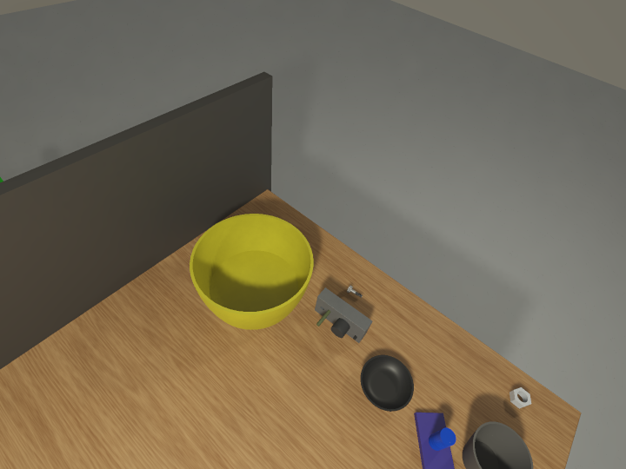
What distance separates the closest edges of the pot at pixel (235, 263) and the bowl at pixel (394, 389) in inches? 5.6
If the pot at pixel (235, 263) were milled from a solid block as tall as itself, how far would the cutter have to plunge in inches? 3.4
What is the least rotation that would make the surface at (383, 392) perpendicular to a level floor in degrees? 90
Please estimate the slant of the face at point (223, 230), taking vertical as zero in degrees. 5
